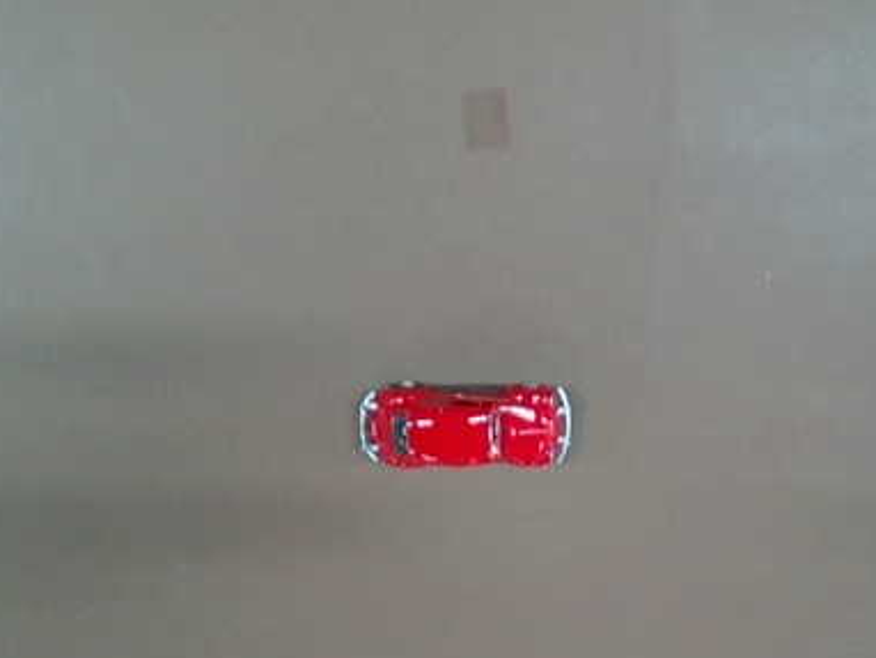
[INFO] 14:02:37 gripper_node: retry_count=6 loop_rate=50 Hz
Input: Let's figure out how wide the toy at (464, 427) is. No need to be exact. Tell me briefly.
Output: From the image, the width of the toy at (464, 427) is estimated at 4 cm.
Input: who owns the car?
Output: Can't tell from the photo
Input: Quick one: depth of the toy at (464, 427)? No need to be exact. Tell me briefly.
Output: Seen from the camera, the toy at (464, 427) lies at a depth of 48 cm.
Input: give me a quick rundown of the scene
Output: A small red toy car with silvery bumpers is seen from above on a plain grayish-brown surface. There's also a faint brownish rectangular patch on the surface, and the rest is mostly empty.
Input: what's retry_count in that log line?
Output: 6
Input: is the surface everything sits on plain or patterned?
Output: Plain, no clear pattern
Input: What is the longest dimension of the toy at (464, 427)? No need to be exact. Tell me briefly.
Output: The maximum extent of the toy at (464, 427) is roughly 12 cm.
